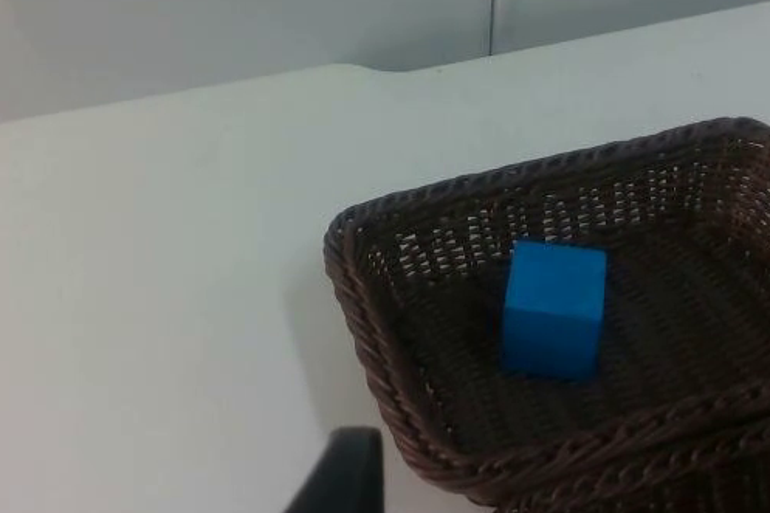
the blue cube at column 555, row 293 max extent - 7.0 cm
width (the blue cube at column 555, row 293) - 4.7 cm
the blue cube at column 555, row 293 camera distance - 48.0 cm
